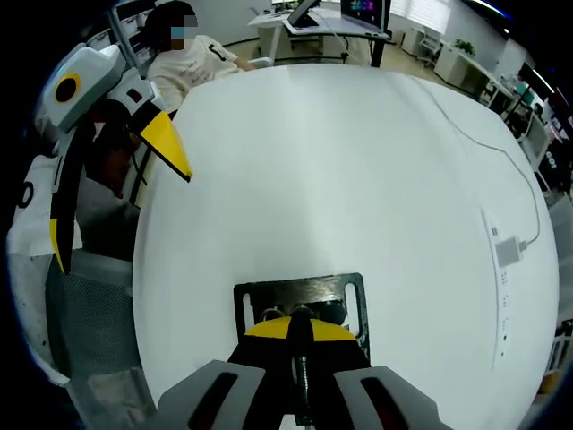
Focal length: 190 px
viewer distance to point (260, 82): 330 millimetres.
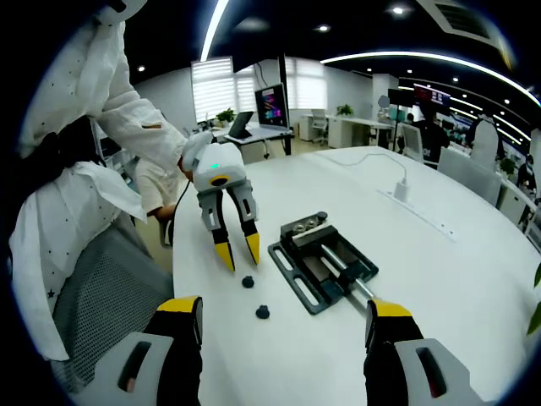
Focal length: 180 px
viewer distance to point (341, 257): 264 millimetres.
